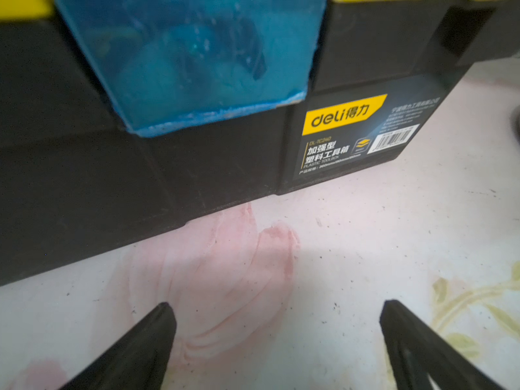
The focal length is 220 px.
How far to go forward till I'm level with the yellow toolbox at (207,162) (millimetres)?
The approach depth from the fingertips to the yellow toolbox at (207,162) is about 47 mm.
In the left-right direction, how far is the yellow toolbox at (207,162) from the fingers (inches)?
The left-right offset of the yellow toolbox at (207,162) with respect to the end effector is 1.5 in to the left.
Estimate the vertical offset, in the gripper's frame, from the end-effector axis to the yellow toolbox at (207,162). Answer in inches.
The up/down move of the end effector in its own frame that lines it up with the yellow toolbox at (207,162) is 1.9 in up.
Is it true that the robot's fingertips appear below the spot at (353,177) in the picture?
Yes.
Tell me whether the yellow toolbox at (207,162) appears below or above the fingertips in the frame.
In the frame, the yellow toolbox at (207,162) is above the fingertips.
